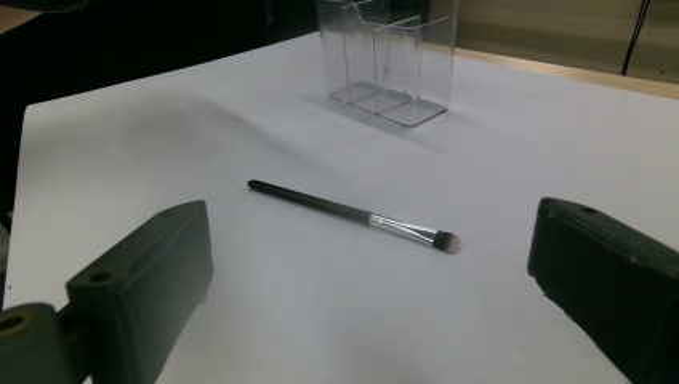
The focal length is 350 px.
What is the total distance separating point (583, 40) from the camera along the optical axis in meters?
1.19

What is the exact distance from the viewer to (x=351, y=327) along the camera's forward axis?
16.0cm

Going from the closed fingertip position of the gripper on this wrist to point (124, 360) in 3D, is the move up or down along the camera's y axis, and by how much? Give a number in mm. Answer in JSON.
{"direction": "down", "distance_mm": 20}

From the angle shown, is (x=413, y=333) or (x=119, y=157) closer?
(x=413, y=333)

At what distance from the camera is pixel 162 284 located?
2.40 inches

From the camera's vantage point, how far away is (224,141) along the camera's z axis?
0.33 metres

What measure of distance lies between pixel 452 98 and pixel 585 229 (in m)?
0.31

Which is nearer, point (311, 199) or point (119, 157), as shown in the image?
point (311, 199)

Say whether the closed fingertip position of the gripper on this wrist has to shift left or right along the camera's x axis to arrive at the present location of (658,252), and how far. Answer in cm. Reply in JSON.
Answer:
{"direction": "right", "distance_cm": 4.6}

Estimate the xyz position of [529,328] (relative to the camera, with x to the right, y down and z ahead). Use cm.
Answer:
(8.3, 6.0, 15.0)

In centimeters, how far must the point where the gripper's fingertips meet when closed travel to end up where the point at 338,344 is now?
7.4

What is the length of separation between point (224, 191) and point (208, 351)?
13.0 cm

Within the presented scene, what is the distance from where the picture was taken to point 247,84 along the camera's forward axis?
45.6 centimetres

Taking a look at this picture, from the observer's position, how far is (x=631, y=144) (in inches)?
10.05

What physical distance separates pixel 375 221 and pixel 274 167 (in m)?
0.11

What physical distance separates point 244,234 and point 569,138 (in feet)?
0.84

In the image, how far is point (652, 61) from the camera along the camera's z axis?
3.616 feet

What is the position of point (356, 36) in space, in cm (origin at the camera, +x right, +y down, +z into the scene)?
(1.6, -13.9, 31.0)

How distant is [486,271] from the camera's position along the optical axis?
17.7cm

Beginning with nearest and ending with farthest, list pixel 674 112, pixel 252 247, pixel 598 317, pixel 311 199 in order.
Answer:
1. pixel 598 317
2. pixel 252 247
3. pixel 311 199
4. pixel 674 112

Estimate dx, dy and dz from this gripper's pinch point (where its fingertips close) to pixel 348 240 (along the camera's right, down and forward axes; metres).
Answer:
(-0.003, 0.023, 0.093)

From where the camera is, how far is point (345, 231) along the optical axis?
0.21m

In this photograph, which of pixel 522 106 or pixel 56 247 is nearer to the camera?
pixel 56 247

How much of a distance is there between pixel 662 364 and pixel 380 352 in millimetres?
105

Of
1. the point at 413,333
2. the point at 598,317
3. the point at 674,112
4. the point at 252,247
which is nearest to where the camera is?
the point at 598,317

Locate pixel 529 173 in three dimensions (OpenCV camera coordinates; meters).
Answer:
(0.132, -0.012, 0.240)

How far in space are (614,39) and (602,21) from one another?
68 millimetres
